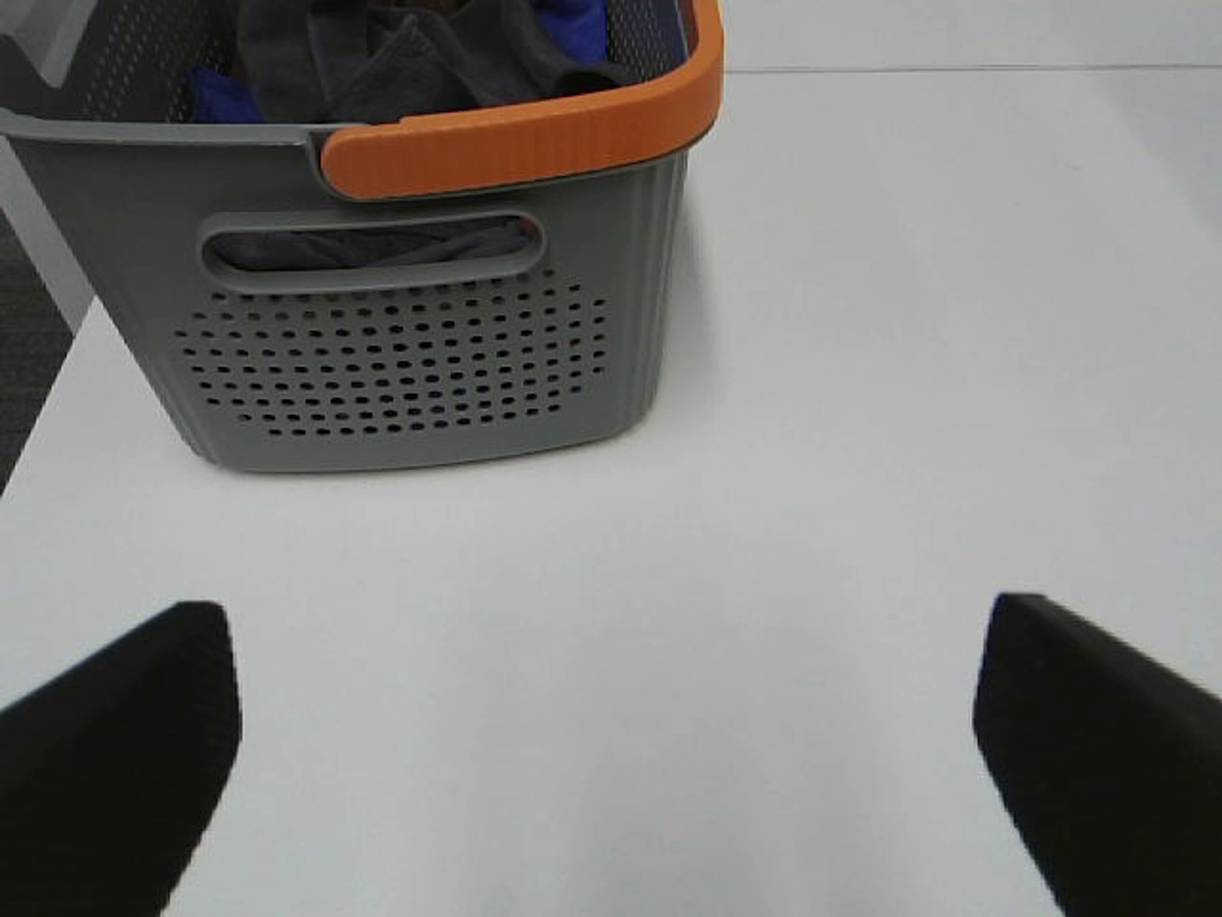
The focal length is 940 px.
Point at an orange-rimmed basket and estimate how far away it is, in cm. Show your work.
Position in the image: (516, 159)
Edge pixels: (65, 235), (673, 235)
Span in the image = 673 - 65 = 608 px
Real span ≈ 22.1 cm
Depth = focal length × real span / span in the image = 940 × 22.1 / 608 = 34.2 cm
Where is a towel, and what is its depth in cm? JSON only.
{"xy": [390, 69], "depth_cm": 46.0}
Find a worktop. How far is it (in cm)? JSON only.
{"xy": [858, 383], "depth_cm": 49.4}
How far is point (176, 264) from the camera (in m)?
0.338
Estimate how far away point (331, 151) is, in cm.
29.7
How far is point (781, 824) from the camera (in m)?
0.347
